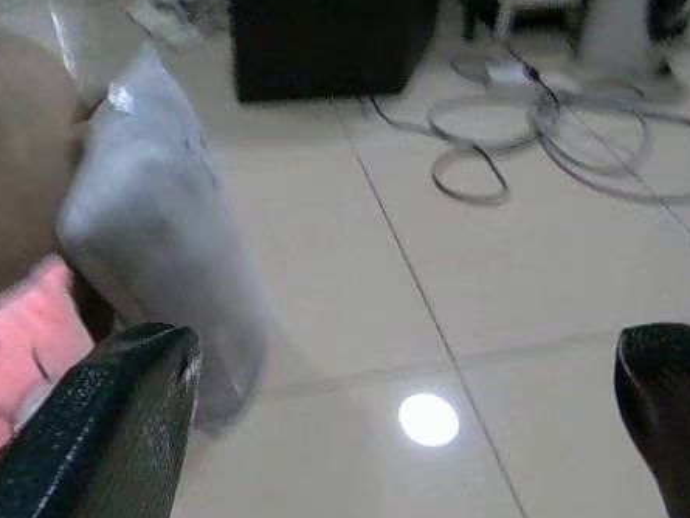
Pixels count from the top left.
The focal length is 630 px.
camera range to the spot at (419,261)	105 cm
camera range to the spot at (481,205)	118 cm
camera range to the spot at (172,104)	66 cm
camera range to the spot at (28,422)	7 cm
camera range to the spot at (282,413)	82 cm
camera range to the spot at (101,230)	53 cm
